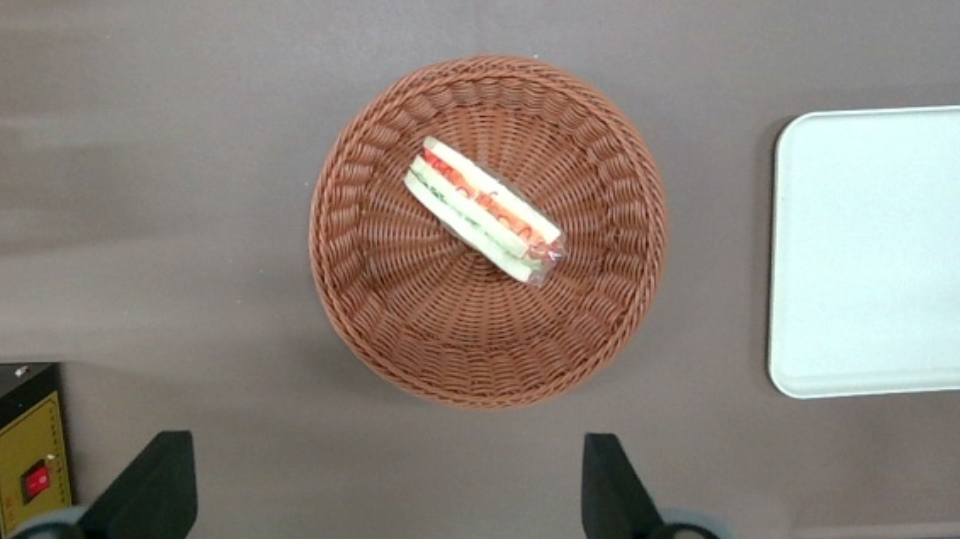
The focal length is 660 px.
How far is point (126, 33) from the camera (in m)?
0.561
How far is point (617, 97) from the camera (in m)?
0.578
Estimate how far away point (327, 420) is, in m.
0.619
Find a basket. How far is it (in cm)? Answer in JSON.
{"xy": [388, 306], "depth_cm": 59.1}
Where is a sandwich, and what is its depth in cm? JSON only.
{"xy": [485, 215], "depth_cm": 49.4}
